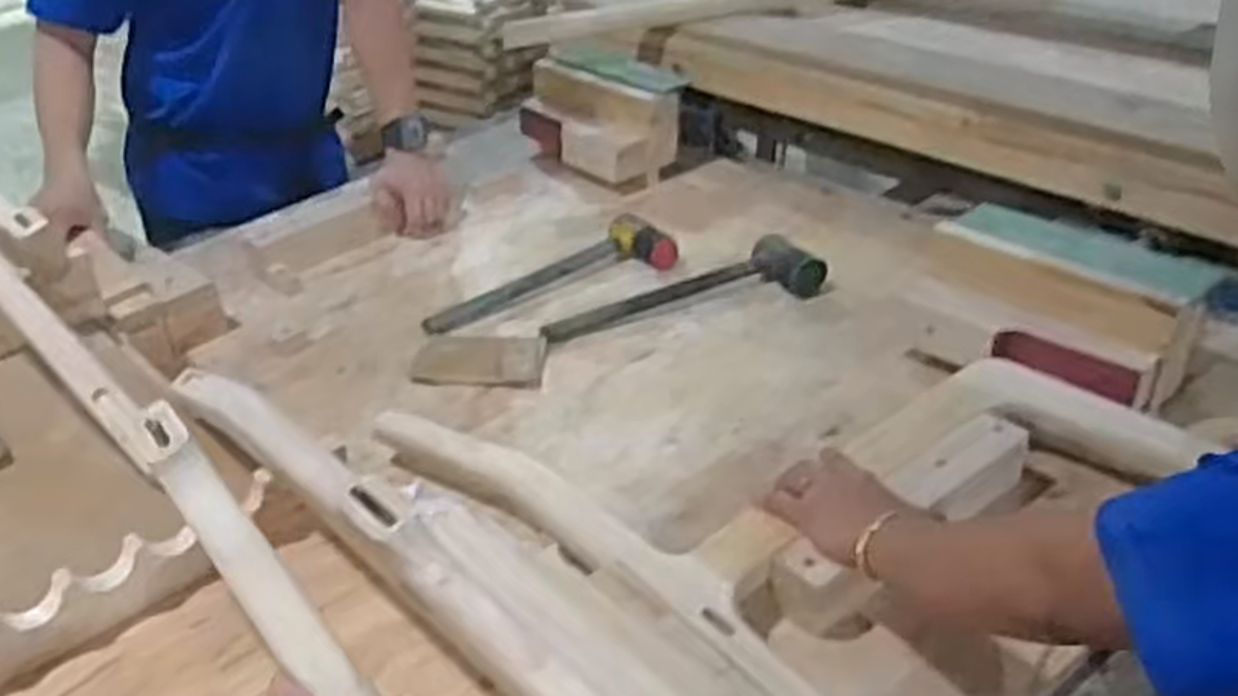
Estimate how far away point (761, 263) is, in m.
1.302
